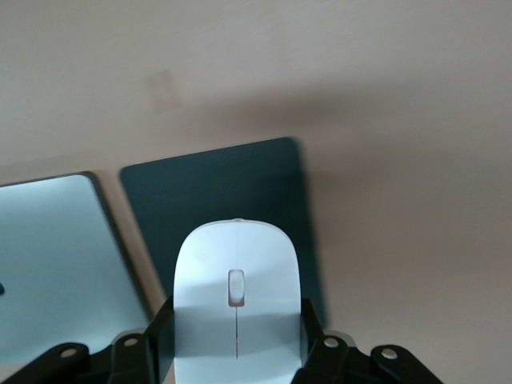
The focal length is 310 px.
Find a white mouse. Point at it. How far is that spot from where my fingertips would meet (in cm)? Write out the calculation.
Where the fingertips would meet: at (239, 312), depth ~ 16.4 cm
White mouse: at (237, 284), depth ~ 14.2 cm
Forward = object depth - fingertip depth = 14.2 - 16.4 = -2.2 cm
Right of the fingertips ~ 0.1 cm
Down from the fingertips ~ -2.1 cm
Straight-line distance = sqrt(forward**2 + right**2 + down**2) = sqrt((-2.2)**2 + 0.1**2 + (-2.1)**2) = 3.0 cm
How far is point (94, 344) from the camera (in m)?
0.341
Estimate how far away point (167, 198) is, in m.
0.271
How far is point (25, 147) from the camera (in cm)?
26.7
